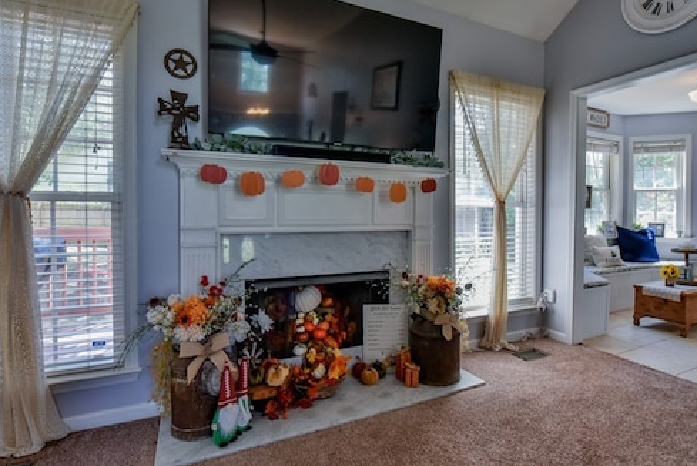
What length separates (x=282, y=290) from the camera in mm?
2647

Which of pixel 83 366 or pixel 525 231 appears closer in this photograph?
pixel 83 366

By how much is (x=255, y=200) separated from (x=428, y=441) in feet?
5.29

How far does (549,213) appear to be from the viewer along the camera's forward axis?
11.1 feet

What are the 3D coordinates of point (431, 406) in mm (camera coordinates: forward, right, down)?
(2279, 491, 1019)

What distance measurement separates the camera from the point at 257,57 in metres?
2.23

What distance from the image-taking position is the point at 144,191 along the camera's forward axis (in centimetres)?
219

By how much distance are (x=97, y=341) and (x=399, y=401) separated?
170cm

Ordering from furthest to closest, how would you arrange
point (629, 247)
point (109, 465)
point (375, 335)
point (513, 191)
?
point (629, 247)
point (513, 191)
point (375, 335)
point (109, 465)

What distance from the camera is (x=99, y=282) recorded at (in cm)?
213

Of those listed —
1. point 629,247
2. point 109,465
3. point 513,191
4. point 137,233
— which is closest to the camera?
point 109,465

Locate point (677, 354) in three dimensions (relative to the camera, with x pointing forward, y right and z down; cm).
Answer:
(299, 264, 97)

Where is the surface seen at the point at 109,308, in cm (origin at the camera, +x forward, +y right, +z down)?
(215, -128, 40)

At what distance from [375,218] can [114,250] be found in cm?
156

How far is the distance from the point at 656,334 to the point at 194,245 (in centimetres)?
405

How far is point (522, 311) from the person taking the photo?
11.0 ft

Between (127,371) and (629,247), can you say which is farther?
(629,247)

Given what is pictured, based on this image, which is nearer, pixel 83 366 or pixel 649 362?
pixel 83 366

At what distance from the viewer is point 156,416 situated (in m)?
2.25

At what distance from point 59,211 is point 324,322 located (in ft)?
5.17

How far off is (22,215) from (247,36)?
145cm

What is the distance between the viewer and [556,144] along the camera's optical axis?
10.7ft

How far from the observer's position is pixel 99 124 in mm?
2091
